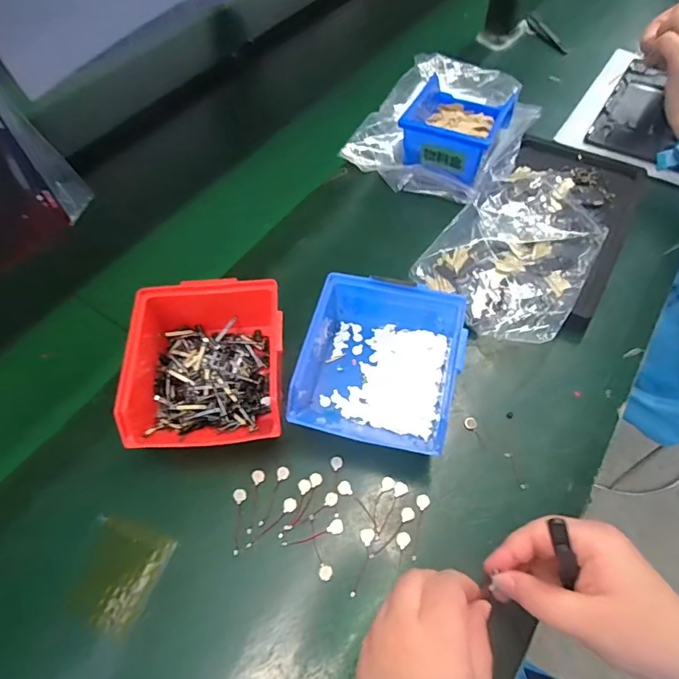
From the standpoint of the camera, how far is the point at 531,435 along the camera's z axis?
38.0cm

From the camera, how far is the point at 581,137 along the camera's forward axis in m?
0.59

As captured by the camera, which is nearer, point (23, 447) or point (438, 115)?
point (23, 447)

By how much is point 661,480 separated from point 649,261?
821 millimetres

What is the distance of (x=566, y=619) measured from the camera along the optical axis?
250mm

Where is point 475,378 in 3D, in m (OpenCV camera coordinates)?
(0.121, 0.035, 0.400)

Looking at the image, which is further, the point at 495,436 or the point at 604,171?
the point at 604,171

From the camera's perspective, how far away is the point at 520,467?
0.36 metres

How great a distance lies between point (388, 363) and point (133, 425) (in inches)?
8.62

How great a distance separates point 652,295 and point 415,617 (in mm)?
413

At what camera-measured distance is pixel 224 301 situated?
1.328ft

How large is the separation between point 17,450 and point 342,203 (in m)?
0.42

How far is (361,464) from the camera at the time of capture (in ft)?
1.20

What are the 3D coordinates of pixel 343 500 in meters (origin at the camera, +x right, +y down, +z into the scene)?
(0.003, 0.126, 0.350)

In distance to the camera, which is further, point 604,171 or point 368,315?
point 604,171

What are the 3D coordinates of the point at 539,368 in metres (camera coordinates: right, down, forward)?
(0.182, 0.026, 0.406)

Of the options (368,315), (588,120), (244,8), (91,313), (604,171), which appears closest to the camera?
(368,315)

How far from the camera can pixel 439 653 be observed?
224 mm

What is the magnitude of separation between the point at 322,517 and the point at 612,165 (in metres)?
0.52

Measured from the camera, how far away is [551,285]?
1.450 feet

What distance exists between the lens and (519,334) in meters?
0.41

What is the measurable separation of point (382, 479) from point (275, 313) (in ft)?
0.52

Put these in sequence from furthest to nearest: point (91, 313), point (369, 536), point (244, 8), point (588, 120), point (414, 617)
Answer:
point (244, 8), point (588, 120), point (91, 313), point (369, 536), point (414, 617)
